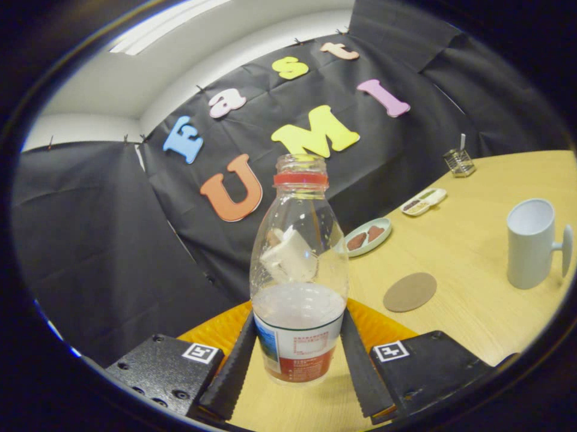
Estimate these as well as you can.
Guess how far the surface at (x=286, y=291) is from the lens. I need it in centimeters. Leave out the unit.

9.6

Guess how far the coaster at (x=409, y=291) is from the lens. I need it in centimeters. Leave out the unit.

25.1

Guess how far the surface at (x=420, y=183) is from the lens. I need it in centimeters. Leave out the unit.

74.5

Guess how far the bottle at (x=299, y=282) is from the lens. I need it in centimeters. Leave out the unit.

9.6

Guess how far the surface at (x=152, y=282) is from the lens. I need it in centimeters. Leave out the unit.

70.9

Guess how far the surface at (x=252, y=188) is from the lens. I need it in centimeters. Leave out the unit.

92.6

